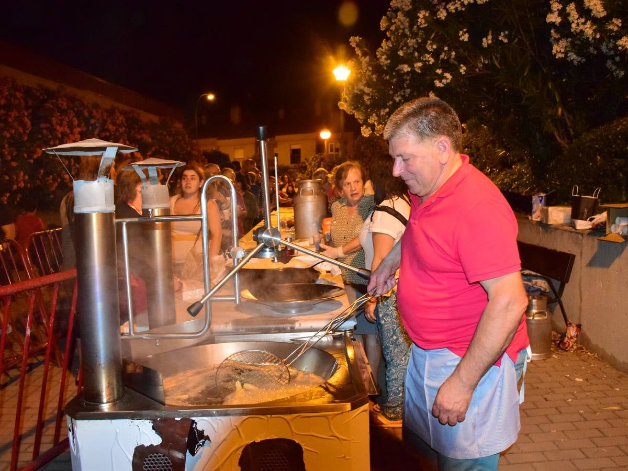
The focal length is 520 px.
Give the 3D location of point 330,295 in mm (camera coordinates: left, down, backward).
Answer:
(-95, 346, -2997)

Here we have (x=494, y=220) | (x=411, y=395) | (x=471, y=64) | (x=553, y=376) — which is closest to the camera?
(x=494, y=220)

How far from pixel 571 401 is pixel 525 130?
4896 millimetres

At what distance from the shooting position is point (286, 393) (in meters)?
2.21

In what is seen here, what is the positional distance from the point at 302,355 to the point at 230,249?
0.76m

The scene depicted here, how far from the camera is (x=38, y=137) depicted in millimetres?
13465

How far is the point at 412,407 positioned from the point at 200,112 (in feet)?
180

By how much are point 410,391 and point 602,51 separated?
6662 millimetres

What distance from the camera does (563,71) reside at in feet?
25.9

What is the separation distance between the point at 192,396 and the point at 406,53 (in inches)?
336

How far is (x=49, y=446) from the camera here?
4.06 m

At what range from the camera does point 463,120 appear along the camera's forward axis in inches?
405

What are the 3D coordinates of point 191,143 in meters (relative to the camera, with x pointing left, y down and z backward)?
(5.58, -4.22, -24.03)

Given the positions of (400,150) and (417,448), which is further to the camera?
(417,448)

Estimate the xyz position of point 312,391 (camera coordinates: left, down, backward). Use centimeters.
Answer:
(1, 59, -198)

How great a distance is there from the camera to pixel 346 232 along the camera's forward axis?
17.0 feet

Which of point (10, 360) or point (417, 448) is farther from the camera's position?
point (10, 360)

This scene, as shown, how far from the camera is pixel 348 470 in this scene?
187 cm

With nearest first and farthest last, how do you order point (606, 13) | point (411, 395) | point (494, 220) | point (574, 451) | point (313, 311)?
point (494, 220), point (411, 395), point (313, 311), point (574, 451), point (606, 13)

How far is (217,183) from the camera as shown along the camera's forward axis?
23.1 feet

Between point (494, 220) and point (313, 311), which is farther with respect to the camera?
point (313, 311)

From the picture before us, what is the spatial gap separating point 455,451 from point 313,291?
1311 mm

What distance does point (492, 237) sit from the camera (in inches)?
70.7
